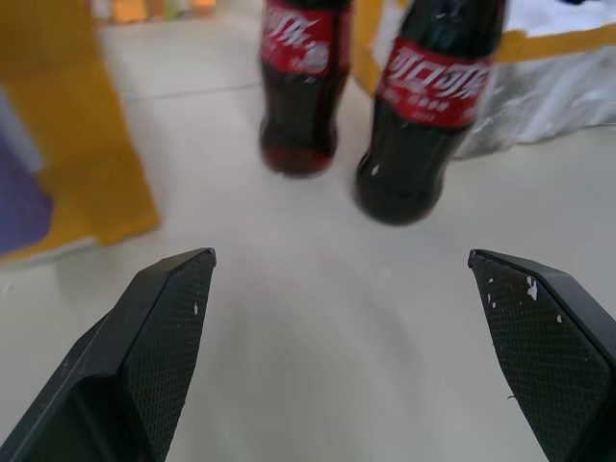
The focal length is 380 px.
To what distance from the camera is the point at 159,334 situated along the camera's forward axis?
0.07 metres

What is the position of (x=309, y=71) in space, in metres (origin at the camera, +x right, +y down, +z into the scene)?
(0.001, -0.090, 0.210)

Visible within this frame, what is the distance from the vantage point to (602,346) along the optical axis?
0.06 meters

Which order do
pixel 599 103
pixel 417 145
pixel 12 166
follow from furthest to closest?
pixel 599 103 → pixel 417 145 → pixel 12 166

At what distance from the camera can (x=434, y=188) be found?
232mm

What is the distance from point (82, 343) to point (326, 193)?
21.9cm

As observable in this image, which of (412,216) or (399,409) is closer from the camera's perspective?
(399,409)

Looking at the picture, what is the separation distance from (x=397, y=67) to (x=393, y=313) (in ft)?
0.42

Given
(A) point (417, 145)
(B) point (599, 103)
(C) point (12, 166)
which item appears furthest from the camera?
(B) point (599, 103)

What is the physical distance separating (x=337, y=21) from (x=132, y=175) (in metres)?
0.13

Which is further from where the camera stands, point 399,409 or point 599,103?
point 599,103

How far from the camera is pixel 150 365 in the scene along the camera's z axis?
0.210 ft

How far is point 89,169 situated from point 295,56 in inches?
4.69

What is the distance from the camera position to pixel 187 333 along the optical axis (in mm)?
81

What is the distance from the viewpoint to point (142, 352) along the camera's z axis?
0.06 meters

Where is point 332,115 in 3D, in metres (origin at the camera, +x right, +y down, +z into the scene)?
(0.016, -0.076, 0.245)

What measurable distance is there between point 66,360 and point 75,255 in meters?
0.18

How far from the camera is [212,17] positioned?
17.36 inches

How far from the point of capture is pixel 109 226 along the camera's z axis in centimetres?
20.3

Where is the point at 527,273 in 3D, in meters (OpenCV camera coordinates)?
(0.047, 0.009, 0.080)

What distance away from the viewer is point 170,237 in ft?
0.76

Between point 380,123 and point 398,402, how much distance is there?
0.14m

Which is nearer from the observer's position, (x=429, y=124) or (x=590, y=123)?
(x=429, y=124)
